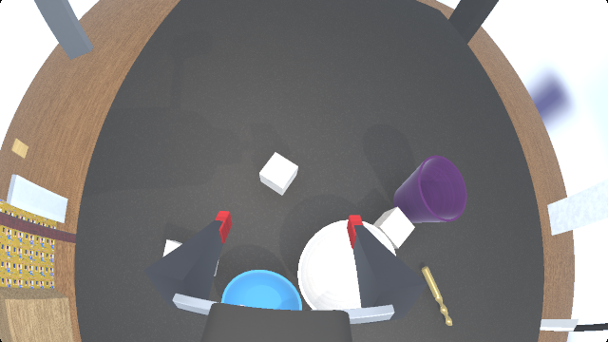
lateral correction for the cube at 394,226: 12 cm right
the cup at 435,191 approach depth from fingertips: 10 cm
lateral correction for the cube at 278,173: Left
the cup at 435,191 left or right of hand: Right
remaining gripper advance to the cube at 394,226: 6 cm
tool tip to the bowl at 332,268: 13 cm
